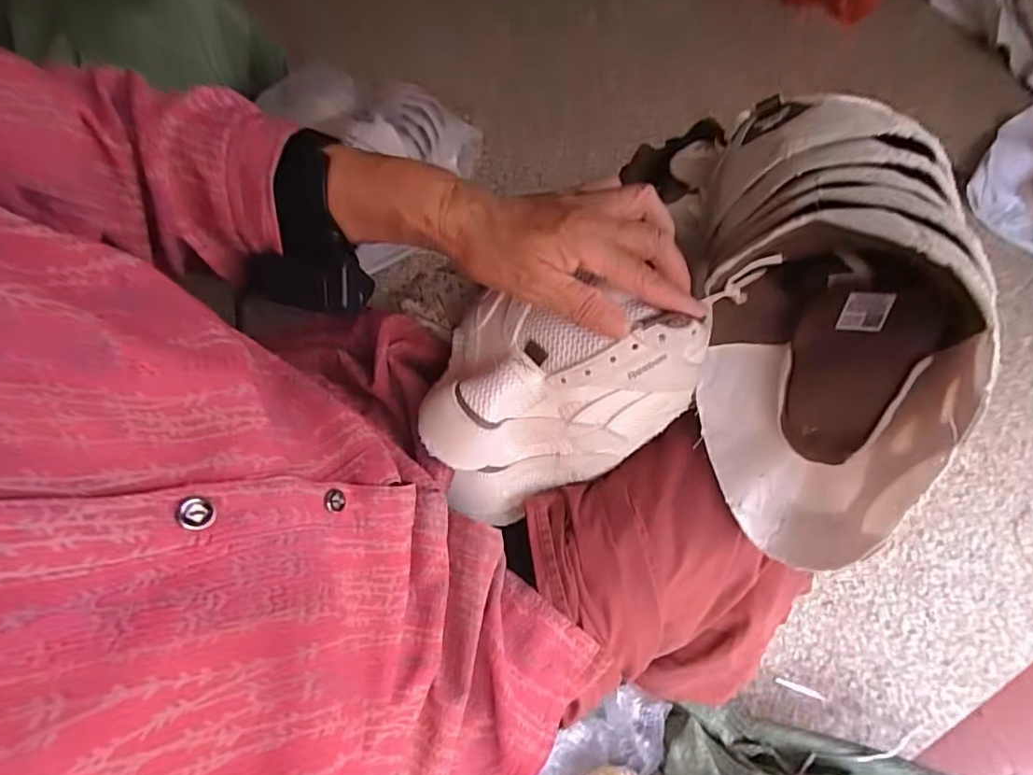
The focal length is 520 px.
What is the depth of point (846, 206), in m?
0.264
